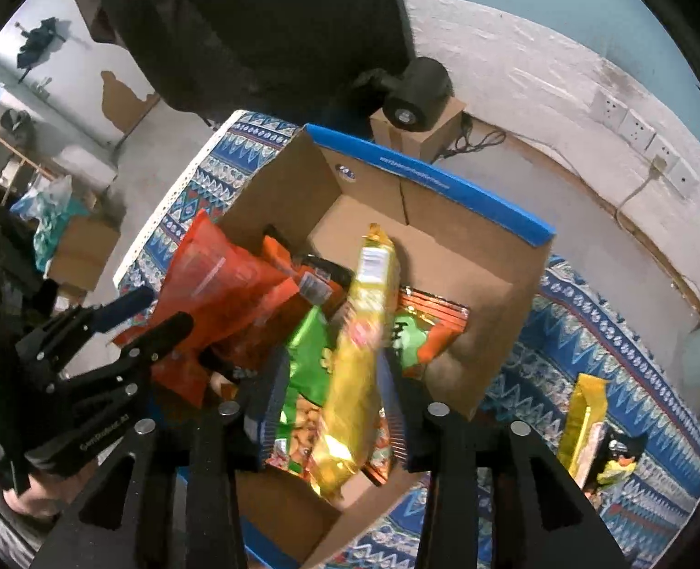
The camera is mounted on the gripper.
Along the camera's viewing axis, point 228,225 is 221 millimeters out.
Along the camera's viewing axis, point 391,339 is 209 millimeters out.
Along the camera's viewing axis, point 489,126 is 692 millimeters out.
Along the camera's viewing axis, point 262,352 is 229 millimeters out.
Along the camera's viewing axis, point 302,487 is 233 millimeters out.
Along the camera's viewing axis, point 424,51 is 568 millimeters out.
